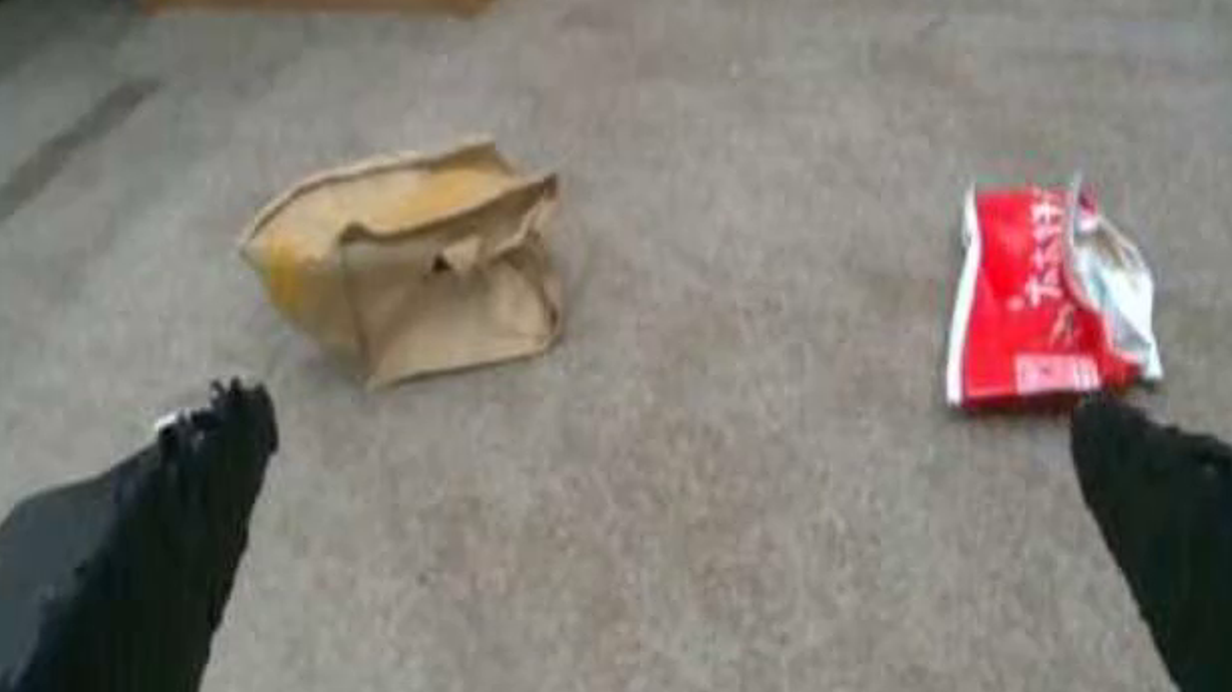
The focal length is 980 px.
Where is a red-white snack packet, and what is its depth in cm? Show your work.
Pixel: (1044, 295)
Edges: (954, 299), (1154, 291)
Apparent size = sqrt((1154 - 954)**2 + (299 - 291)**2) = 200 px
Actual size ~ 10.3 cm
Depth = focal length * actual size / apparent size = 980 * 10.3 / 200 = 50.5 cm
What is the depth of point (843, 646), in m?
0.423
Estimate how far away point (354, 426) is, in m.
0.561
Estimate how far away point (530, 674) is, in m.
0.434
